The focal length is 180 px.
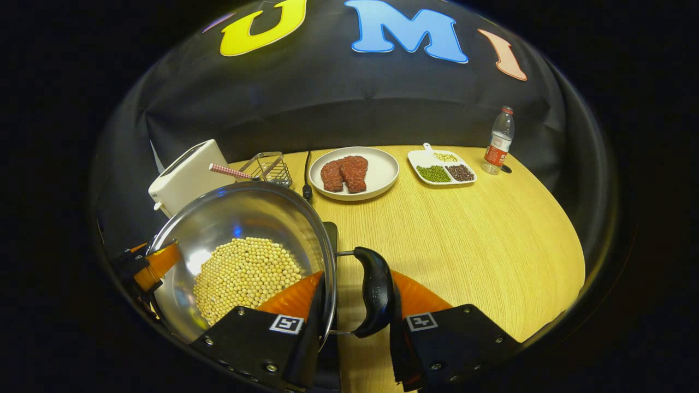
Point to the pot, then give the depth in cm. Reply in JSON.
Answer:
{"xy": [241, 219], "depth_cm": 21.1}

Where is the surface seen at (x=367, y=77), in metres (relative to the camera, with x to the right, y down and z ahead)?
(0.043, -0.359, 0.345)

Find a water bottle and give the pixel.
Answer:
(498,142)

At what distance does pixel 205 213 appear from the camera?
0.191 m

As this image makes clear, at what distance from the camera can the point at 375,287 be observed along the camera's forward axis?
0.335 feet

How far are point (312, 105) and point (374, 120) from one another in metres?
0.180

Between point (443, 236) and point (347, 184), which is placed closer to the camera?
point (443, 236)

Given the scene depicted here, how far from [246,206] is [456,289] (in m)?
0.321

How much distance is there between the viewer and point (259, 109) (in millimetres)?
396

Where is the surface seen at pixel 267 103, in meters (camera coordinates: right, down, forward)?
(-0.237, -0.314, 0.385)

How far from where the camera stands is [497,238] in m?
0.231

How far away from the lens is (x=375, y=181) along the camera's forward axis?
378 mm

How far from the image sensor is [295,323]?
60mm

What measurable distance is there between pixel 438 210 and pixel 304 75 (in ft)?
1.600

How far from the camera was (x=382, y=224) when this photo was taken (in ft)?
0.978

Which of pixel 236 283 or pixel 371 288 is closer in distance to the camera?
pixel 371 288

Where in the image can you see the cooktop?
(331, 235)

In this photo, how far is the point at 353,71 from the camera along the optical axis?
332mm

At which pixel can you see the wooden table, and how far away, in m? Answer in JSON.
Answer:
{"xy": [463, 245], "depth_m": 0.239}

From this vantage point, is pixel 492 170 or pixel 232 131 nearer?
pixel 492 170

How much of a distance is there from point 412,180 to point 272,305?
0.372 m
